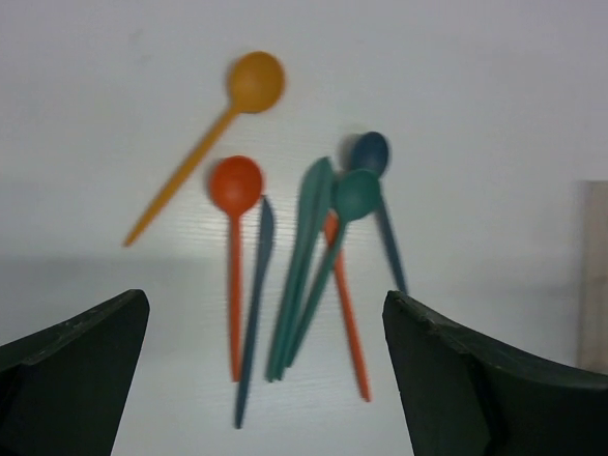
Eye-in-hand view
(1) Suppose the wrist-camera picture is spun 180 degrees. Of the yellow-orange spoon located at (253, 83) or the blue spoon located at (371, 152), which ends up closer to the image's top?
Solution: the blue spoon
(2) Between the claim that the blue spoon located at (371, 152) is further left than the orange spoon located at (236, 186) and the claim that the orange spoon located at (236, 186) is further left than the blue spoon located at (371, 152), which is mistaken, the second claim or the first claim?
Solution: the first claim
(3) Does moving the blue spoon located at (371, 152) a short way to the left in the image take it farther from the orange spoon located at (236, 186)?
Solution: no
